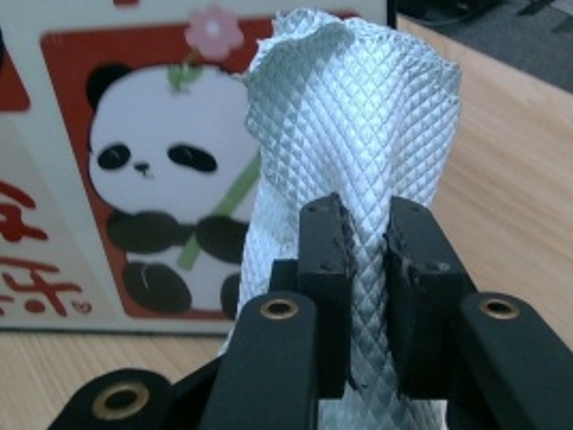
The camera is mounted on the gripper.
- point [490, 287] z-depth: 26.9 cm
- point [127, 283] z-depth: 26.5 cm
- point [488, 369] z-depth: 5.9 cm
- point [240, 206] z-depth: 21.9 cm
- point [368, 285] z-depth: 8.9 cm
